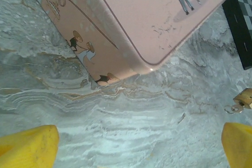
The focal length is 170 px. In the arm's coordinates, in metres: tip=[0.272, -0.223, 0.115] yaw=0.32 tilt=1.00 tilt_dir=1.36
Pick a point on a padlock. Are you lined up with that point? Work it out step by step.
Padlock: at (249, 98)
Where the gripper would land, going straight down: (74, 134)
Gap right in the picture ≈ 0.197 m
Gap up in the picture ≈ 0.045 m
Picture right, in the arm's axes = (cos(yaw), sin(yaw)) = (cos(0.32), sin(0.32)) = (0.949, 0.315)
Picture up, in the arm's axes = (-sin(yaw), cos(yaw)) = (-0.315, 0.949)
Move = gap right × picture right + gap up × picture up = 0.197 × (0.949, 0.315) + 0.045 × (-0.315, 0.949) = (0.173, 0.105) m
Goal = tip + move = (0.272, -0.223) + (0.173, 0.105) = (0.445, -0.118) m
Length of the move = √(0.173² + 0.105²) = 0.202 m
Lined up (within 0.02 m)? 0.202 ≥ 0.02, so no
